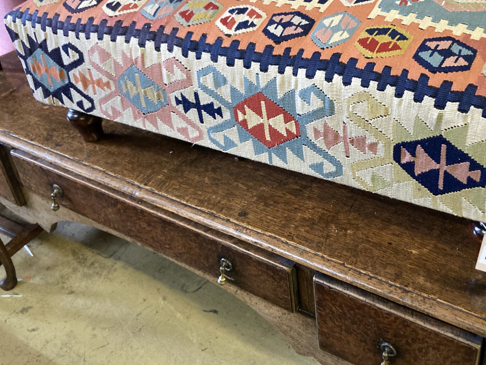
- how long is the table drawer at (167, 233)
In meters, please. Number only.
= 0.63
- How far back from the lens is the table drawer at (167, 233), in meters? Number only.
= 1.50
